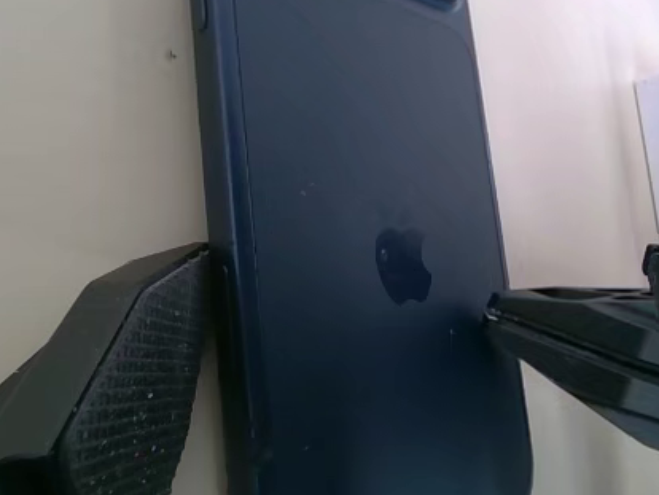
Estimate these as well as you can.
(1) Does the spot at pixel (479,236) or the spot at pixel (31,226) sit farther from the camera?
Solution: The spot at pixel (479,236)
(2) In this image, which is closer: the spot at pixel (51,69) or the spot at pixel (387,354)?
Solution: The spot at pixel (51,69)
(3) Estimate how far the spot at pixel (457,128) lies from the spot at pixel (387,354) in the physical scene.
Solution: Approximately 5.6 centimeters
(4) The spot at pixel (457,339) — depth?
Solution: Approximately 13.2 centimeters
(5) Checking: how far is the spot at pixel (457,128) from my camera right now?
Solution: Approximately 14.2 centimeters
(6) please estimate depth for the spot at pixel (398,271)
Solution: Approximately 12.3 centimeters
(7) The spot at pixel (51,69) to the spot at pixel (398,271), how far?
Solution: Approximately 6.9 centimeters
